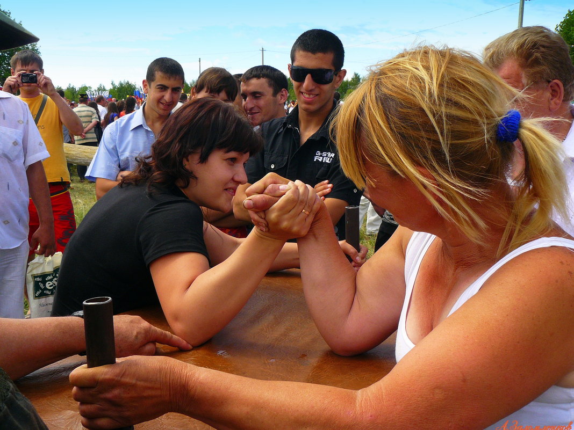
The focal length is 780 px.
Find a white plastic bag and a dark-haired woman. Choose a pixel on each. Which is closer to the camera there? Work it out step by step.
White plastic bag: pixel (42, 284), depth ≈ 243.3 cm
Dark-haired woman: pixel (176, 233), depth ≈ 168.4 cm
Compare the depths: 168.4 < 243.3
Closer: dark-haired woman
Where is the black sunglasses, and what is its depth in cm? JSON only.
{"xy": [314, 73], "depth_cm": 250.4}
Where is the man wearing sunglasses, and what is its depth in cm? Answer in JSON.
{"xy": [307, 129], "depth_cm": 258.2}
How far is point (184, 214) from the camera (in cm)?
171.7
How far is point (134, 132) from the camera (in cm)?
285.6
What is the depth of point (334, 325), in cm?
164.8
